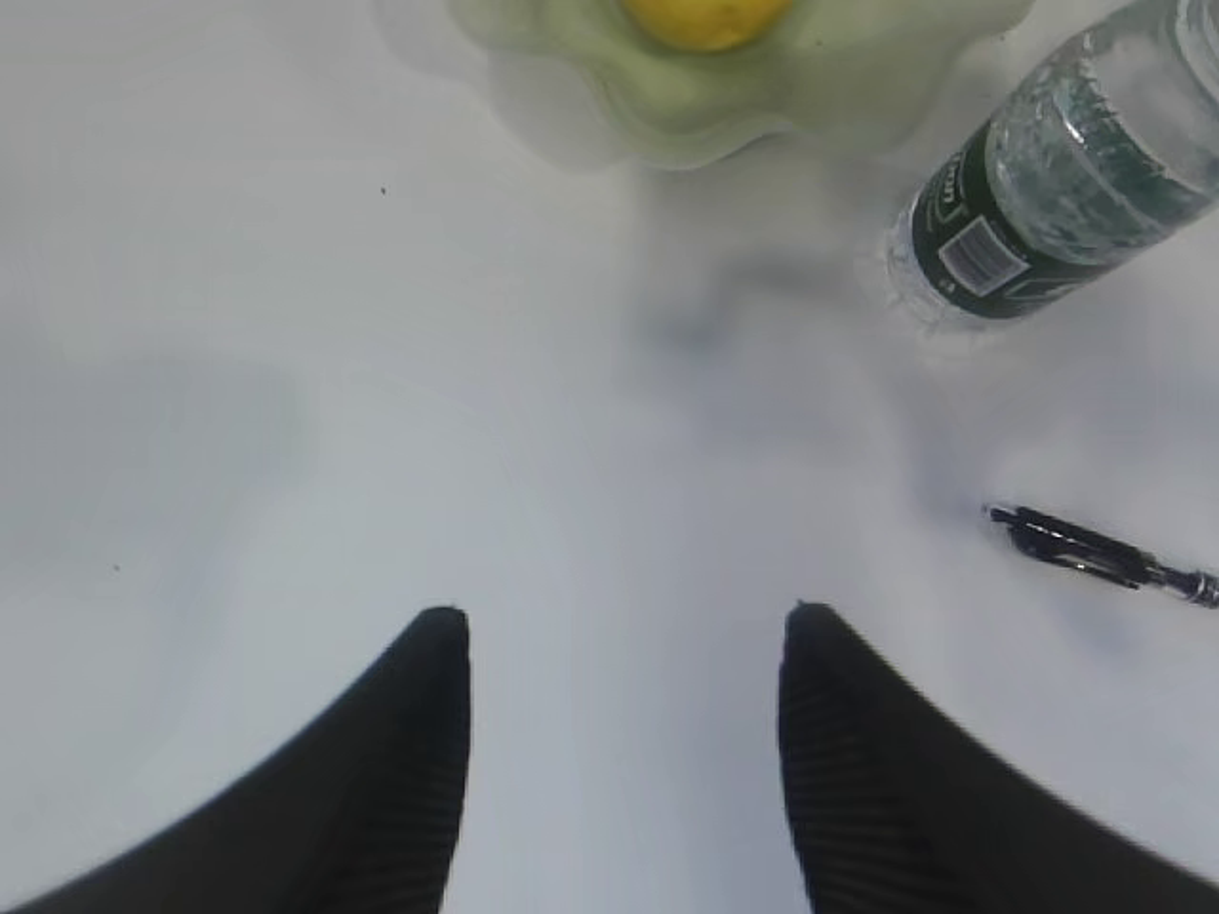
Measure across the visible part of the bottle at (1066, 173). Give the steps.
True size: about 5.7 cm
Edge pixels: (1017, 88), (1120, 264)
Size in pixels = sqrt((1120 - 1017)^2 + (264 - 88)^2) = 204 px
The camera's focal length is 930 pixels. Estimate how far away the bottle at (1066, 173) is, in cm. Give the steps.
Distance = focal length * true size / size in pixels = 930 * 5.7 / 204 = 26.0 cm
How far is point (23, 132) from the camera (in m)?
0.34
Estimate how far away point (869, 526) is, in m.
0.34
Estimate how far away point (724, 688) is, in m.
0.32
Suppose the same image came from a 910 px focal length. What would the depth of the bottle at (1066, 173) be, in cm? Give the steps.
Distance = focal length * true size / size in pixels = 910 * 5.7 / 204 = 25.4 cm
